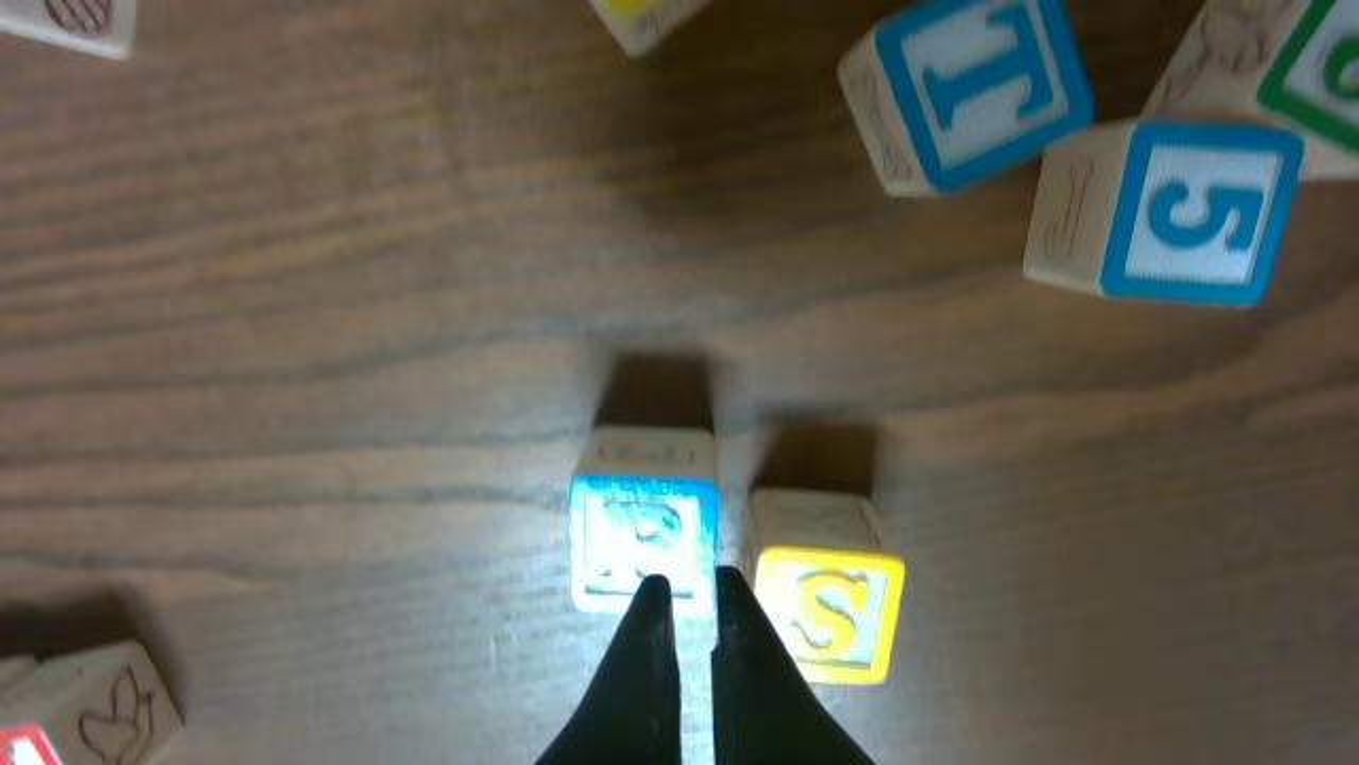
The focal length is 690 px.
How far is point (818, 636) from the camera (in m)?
0.143
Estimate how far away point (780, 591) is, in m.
0.141
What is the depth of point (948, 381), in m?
0.159
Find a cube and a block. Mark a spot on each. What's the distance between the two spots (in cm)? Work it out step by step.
Cube: at (829, 576), depth ≈ 13.9 cm
Block: at (1162, 202), depth ≈ 11.9 cm
Offset in the image plane ≈ 8.9 cm
Depth offset = 13.9 - 11.9 = 2.0 cm
Distance = √(offset in the image plane² + depth offset²) = √(8.9² + 2.0²) = 9.1 cm
